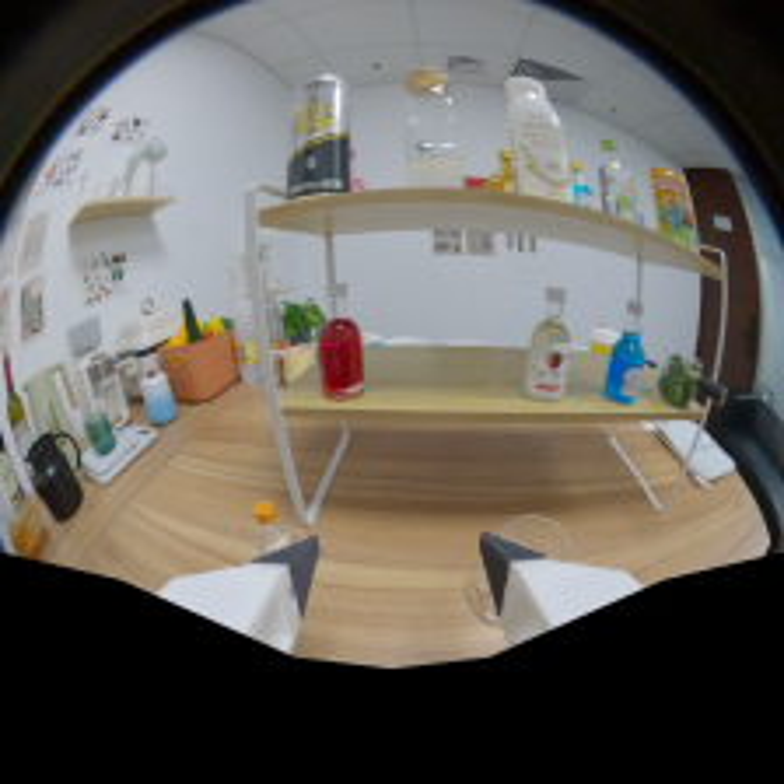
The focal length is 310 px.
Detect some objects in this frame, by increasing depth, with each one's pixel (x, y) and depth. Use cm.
- blue liquid bottle: [624, 369], 22.3 cm
- clear glass liquor bottle: [551, 341], 22.5 cm
- bottle with orange cap: [278, 533], 22.6 cm
- clear wine glass: [537, 533], 23.3 cm
- red liquid bottle: [341, 344], 24.8 cm
- two-tier wooden shelf rack: [400, 383], 30.0 cm
- orange storage basket: [204, 369], 62.0 cm
- white plastic bottle: [250, 369], 73.1 cm

